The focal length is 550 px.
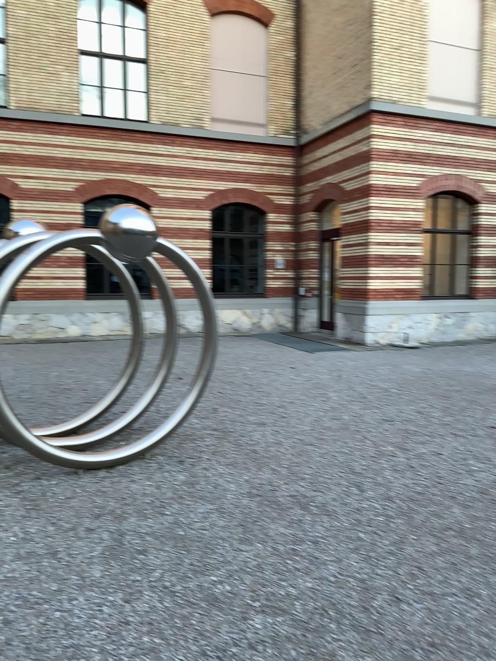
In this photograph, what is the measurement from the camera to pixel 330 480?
4.28m

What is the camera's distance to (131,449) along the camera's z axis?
479 cm

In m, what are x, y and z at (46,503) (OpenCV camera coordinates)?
(-1.39, 1.25, 3.82)

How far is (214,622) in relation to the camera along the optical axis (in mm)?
2562

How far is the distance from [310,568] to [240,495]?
104 centimetres

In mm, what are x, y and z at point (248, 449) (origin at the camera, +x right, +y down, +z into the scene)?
(9, 1131, 4930)

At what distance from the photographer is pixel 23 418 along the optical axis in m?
4.96

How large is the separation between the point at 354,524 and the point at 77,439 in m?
2.54

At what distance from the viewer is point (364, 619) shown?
102 inches

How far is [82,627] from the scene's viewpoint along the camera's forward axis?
252cm

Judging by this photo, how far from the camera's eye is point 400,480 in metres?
4.28

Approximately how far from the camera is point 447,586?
288 centimetres

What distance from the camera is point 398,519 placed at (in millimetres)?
3643

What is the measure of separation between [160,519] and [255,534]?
0.65 m

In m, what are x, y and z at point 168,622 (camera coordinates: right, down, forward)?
(-0.37, 1.39, 2.56)
